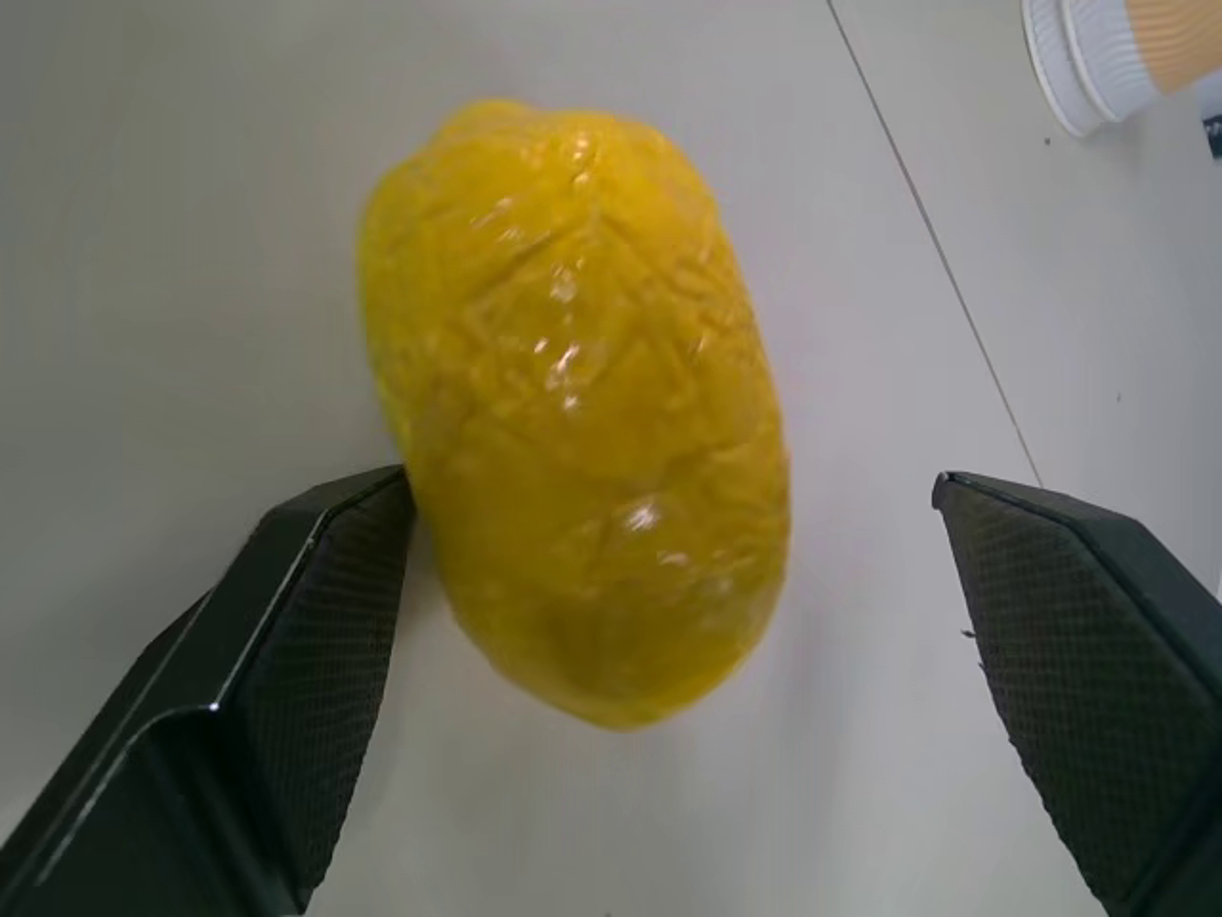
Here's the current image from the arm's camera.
Edge to edge, the lemon near column 583, row 409 spans 4.2 centimetres.
Lengthwise, the lemon near column 583, row 409 comes in at around 7.4 centimetres.
